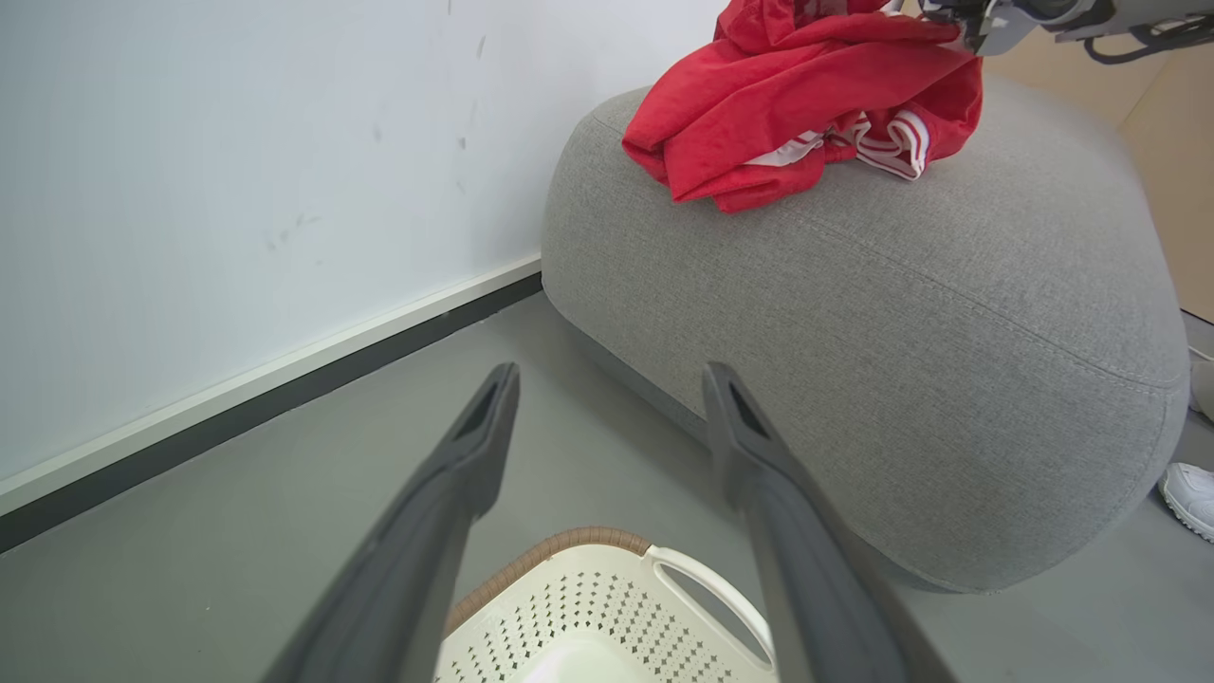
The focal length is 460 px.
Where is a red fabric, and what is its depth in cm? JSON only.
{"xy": [819, 64], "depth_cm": 30.2}
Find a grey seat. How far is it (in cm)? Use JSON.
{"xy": [937, 314], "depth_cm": 31.0}
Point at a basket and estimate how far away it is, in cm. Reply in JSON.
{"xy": [583, 615], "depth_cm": 37.9}
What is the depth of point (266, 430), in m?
0.491
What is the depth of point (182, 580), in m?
0.378
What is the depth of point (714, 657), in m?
0.328
